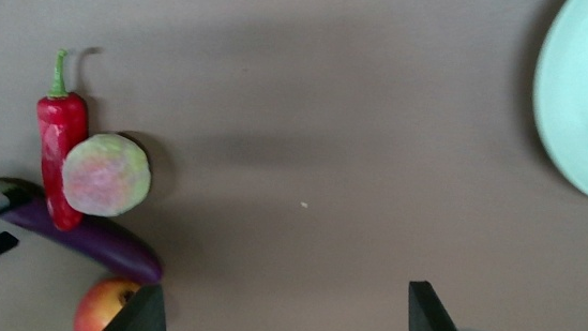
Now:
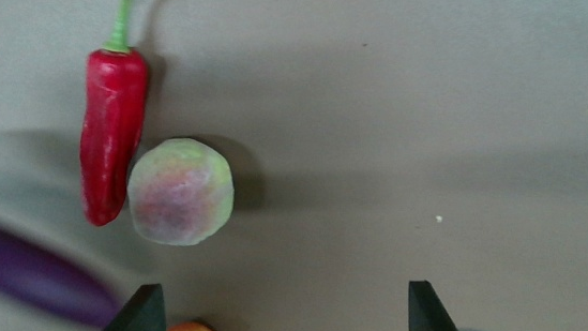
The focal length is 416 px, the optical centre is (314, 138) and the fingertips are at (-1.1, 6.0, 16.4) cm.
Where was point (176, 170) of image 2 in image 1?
[97, 160]
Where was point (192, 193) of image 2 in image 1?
[108, 177]
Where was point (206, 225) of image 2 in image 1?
[121, 201]
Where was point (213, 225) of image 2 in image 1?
[129, 201]
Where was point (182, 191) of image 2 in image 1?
[101, 176]
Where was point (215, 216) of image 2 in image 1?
[129, 195]
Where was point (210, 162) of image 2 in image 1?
[126, 154]
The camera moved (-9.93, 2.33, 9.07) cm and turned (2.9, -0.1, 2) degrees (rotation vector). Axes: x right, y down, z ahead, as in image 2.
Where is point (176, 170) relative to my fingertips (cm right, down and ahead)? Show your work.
Same point in image 1: (97, 160)
Lens distortion: small
Without the rotation = (97, 160) rotated by (-2.9, 0.1, -2) degrees = (98, 189)
Shift in x = 98 - 176 = -78 px
Pixels from centre = 98 - 314 = -216 px
Depth = (focal length × move right - pixels from centre × move ahead) / shift = (416 × (-9.93) - (-216) × 9.07) / (-78) = (-4130.88 - (-1959.12)) / (-78) = -2171.76 / (-78) = 27.8 cm
Right of the camera = (x - centre x) × depth / focal length = (176 - 314) × 27.8 / 416 = -9.2 cm
Down from the camera = (y - centre y) × depth / focal length = (170 - 138) × 27.8 / 416 = 2.1 cm
Offset = (right, down, depth) - fingertips = (-9.2, 2.1, 27.8) - (-1.1, 6.0, 16.4) = (-8.1, -3.9, 11.4) cm
Is that point where the fingertips would close? no
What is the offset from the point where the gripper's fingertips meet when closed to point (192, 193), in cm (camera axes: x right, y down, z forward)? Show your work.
Same point in image 1: (108, 177)
Lens distortion: small
Without the rotation = (108, 177) rotated by (-2.9, 0.1, -2) degrees = (109, 206)
Shift in x = 109 - 192 = -83 px
Pixels from centre = 109 - 314 = -205 px
Depth = (focal length × move right - pixels from centre × move ahead) / shift = (416 × (-9.93) - (-205) × 9.07) / (-83) = (-4130.88 - (-1859.35)) / (-83) = -2271.53 / (-83) = 27.4 cm
Right of the camera = (x - centre x) × depth / focal length = (192 - 314) × 27.4 / 416 = -8.0 cm
Down from the camera = (y - centre y) × depth / focal length = (193 - 138) × 27.4 / 416 = 3.6 cm
Offset = (right, down, depth) - fingertips = (-8.0, 3.6, 27.4) - (-1.1, 6.0, 16.4) = (-6.9, -2.4, 11.0) cm
Is that point where the fingertips would close? no
